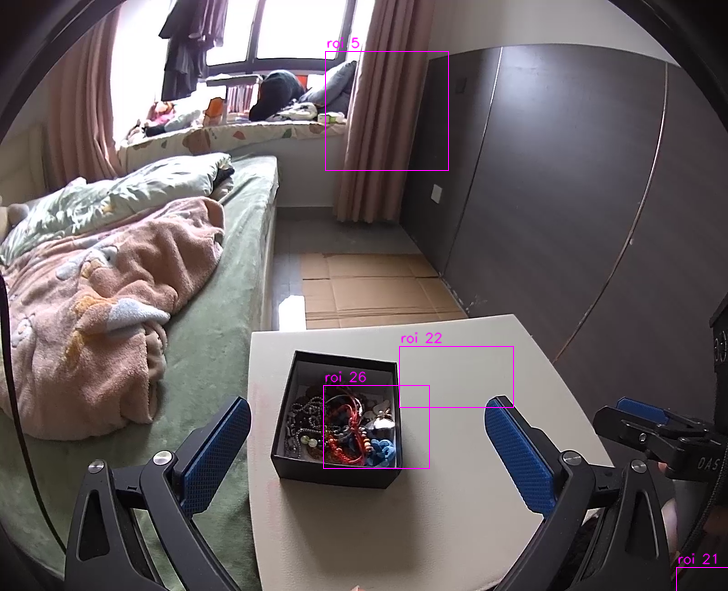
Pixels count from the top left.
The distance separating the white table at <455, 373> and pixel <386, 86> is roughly 1490 millimetres.
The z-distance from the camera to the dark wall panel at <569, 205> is 592 millimetres.
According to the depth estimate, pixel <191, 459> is 63 millimetres from the camera.
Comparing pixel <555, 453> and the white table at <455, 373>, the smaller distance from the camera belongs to pixel <555, 453>.
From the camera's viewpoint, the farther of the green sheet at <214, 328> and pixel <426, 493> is the green sheet at <214, 328>.
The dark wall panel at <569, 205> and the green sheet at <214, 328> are 884 millimetres apart.
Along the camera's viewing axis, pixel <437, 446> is 267 millimetres out.
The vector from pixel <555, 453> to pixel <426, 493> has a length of 203 millimetres.
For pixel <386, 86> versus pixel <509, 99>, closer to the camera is pixel <509, 99>.
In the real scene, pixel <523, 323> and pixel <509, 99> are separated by 828 millimetres, point to point.
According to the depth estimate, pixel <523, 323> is 830 millimetres from the camera.
